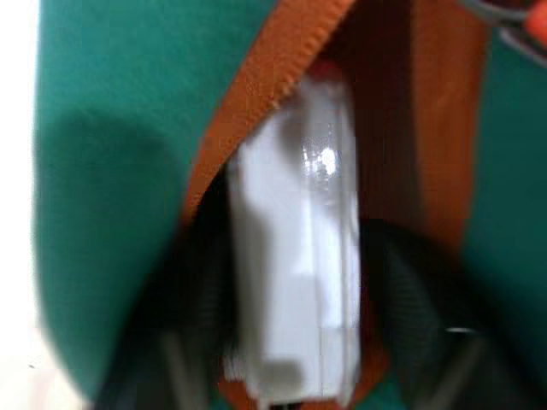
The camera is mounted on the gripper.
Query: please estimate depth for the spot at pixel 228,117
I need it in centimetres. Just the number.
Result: 6.4
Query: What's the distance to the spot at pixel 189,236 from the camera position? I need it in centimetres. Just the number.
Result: 7.4
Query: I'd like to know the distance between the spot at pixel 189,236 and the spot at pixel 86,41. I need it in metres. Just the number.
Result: 0.042
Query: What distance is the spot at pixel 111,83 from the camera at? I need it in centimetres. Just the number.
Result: 6.2
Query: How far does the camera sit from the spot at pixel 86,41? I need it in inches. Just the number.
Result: 2.4
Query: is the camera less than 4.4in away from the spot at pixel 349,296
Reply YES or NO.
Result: YES
